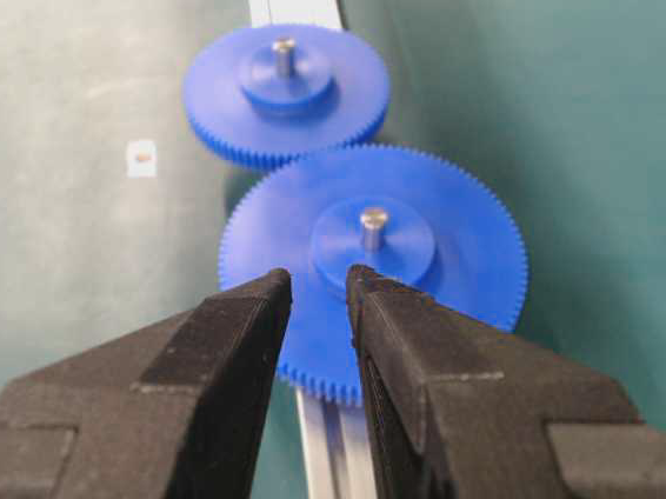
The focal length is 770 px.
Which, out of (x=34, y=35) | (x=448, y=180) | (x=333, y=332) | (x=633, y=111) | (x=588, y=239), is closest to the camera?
(x=333, y=332)

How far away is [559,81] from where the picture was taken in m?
0.529

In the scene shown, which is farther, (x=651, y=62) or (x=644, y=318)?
(x=651, y=62)

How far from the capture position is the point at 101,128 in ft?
1.660

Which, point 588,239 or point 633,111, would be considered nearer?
point 588,239

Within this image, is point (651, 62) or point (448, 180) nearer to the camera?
point (448, 180)

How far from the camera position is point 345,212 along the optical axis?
382 mm

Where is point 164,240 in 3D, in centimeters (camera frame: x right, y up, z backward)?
(-9.9, 0.5, -45.0)

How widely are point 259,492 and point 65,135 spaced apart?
0.910ft

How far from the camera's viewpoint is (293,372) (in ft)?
1.120

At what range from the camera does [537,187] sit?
18.58 inches

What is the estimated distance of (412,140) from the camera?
49.6 cm

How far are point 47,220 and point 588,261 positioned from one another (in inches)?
12.57

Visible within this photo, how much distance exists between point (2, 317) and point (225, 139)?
157 millimetres

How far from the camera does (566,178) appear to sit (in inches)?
18.76

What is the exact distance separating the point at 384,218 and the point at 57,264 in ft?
0.665

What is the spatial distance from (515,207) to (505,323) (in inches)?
4.95

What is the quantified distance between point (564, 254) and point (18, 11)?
440 mm

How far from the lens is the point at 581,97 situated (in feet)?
1.705

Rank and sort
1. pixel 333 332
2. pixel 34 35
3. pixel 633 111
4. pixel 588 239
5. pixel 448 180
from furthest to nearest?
pixel 34 35, pixel 633 111, pixel 588 239, pixel 448 180, pixel 333 332

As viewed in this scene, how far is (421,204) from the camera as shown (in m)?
0.397

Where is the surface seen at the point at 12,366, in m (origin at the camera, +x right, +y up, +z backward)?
(-0.169, -0.062, -0.400)

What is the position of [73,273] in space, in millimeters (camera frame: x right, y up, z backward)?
(-149, -14, -436)
